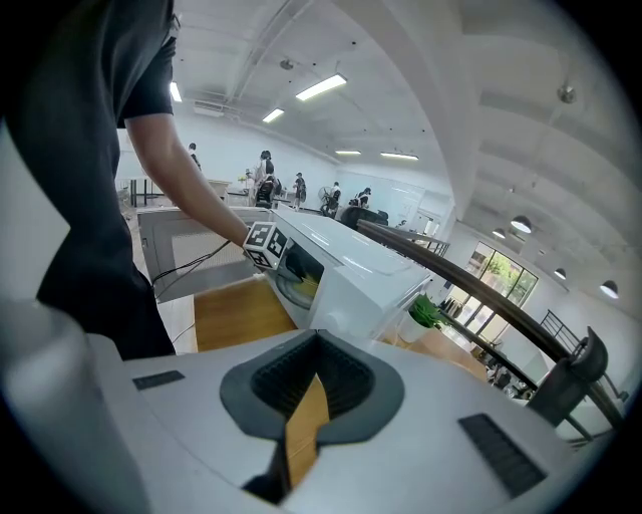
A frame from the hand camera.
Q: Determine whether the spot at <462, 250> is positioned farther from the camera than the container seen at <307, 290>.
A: Yes.
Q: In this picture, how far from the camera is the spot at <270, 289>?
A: The z-distance from the camera to the spot at <270, 289> is 0.496 m.
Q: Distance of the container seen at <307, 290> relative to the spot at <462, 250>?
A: The Euclidean distance from the spot at <462, 250> to the container seen at <307, 290> measures 6.395 m.
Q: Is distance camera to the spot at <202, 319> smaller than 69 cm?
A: Yes.
